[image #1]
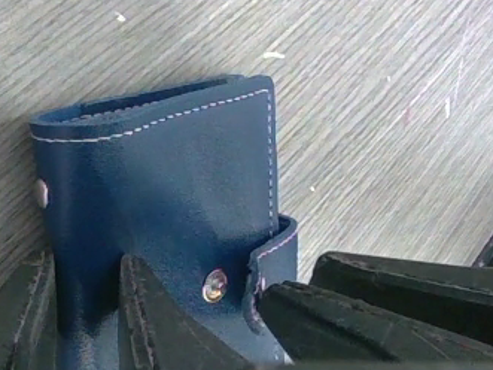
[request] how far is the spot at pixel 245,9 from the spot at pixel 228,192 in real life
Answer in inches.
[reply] Estimated: 2.2 inches.
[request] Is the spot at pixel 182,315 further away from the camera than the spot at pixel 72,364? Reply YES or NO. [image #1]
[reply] NO
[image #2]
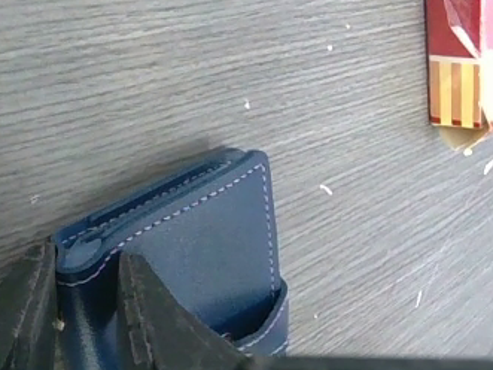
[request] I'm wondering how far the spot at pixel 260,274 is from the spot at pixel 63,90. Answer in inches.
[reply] I'd say 3.2 inches.
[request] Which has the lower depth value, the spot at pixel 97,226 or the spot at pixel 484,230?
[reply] The spot at pixel 97,226 is closest.
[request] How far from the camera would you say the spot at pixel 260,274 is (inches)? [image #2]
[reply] 7.4 inches from the camera.
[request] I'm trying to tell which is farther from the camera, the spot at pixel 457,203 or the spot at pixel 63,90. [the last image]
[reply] The spot at pixel 457,203 is farther.
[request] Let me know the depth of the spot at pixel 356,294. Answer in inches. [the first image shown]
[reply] Looks like 6.4 inches.
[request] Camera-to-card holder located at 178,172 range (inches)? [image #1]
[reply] 5.9 inches from the camera.
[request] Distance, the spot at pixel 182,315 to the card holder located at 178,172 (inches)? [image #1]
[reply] approx 2.1 inches
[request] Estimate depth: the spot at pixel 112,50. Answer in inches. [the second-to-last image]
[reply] The depth is 6.0 inches.
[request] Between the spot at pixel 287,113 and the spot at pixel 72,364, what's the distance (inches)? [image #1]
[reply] Looks like 4.2 inches.
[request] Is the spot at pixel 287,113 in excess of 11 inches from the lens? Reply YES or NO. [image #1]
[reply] NO
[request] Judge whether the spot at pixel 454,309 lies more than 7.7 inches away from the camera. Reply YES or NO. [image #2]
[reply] YES
